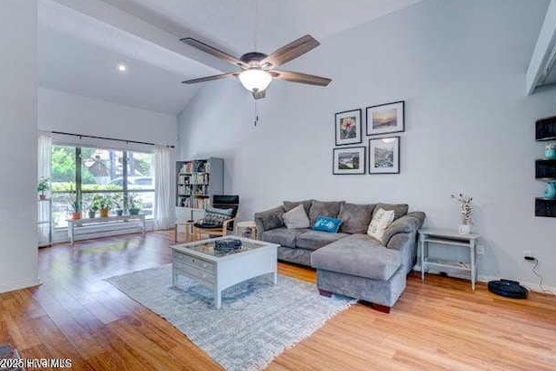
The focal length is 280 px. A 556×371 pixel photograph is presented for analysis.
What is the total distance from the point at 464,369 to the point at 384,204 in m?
2.41

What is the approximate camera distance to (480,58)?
10.9ft

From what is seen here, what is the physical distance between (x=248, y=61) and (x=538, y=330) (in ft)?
10.9

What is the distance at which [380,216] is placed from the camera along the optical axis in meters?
3.58

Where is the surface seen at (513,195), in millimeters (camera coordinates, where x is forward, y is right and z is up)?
(3155, 2688, -110)

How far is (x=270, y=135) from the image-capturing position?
5372 mm

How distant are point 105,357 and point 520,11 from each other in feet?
16.8

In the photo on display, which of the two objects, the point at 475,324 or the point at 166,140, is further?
the point at 166,140

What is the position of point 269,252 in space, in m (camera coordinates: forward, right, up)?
(3.12, -0.09, -0.76)

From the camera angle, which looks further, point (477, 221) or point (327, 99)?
point (327, 99)

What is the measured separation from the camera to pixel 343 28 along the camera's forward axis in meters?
4.38

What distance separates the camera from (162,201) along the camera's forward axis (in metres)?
6.99

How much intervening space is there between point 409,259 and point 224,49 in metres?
4.49

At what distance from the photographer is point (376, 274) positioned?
251 centimetres

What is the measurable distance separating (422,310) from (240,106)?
4868 mm

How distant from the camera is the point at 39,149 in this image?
513 centimetres

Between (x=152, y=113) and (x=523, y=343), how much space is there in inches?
297

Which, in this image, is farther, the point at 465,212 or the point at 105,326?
the point at 465,212

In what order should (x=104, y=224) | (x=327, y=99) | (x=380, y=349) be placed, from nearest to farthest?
1. (x=380, y=349)
2. (x=327, y=99)
3. (x=104, y=224)

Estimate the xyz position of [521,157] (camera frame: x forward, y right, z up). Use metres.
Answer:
(3.11, 2.74, 0.31)

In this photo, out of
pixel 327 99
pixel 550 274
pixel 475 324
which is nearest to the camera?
pixel 475 324

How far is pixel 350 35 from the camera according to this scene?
172 inches

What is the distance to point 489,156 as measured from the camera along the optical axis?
10.8ft
